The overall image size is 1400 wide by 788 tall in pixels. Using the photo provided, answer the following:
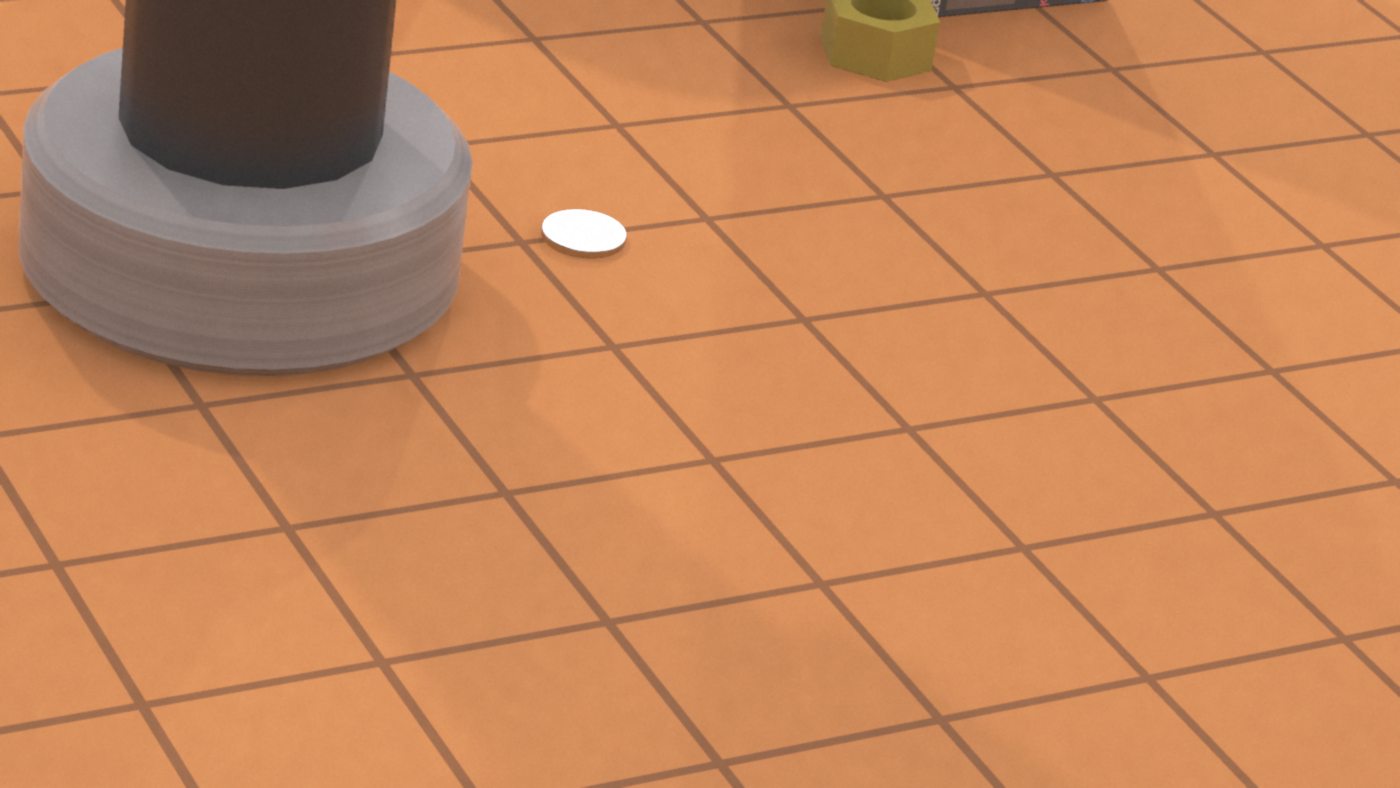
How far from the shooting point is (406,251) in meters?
0.789

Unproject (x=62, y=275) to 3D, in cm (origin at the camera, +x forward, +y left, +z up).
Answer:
(79.0, 13.0, 2.4)

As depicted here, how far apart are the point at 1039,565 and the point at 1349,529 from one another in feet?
0.235

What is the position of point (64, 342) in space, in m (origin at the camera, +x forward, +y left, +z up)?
(0.792, 0.130, 0.011)

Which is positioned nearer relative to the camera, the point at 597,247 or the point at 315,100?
the point at 315,100

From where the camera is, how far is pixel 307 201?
78.4cm

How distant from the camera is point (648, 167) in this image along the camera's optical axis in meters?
0.893

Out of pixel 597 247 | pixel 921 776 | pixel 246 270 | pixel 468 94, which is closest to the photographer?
pixel 921 776

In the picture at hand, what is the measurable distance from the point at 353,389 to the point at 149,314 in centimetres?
4.4

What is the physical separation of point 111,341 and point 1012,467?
18.6cm

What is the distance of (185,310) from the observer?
0.778 m

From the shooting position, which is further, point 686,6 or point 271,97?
point 686,6

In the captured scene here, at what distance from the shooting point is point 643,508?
76.7 centimetres

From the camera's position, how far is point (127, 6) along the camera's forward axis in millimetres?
789

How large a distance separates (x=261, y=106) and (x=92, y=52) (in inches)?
5.58

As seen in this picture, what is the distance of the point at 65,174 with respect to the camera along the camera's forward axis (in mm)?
784

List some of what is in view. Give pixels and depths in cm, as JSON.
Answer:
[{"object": "coin", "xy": [583, 234], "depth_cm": 85.7}]

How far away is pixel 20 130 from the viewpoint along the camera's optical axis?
0.868 metres
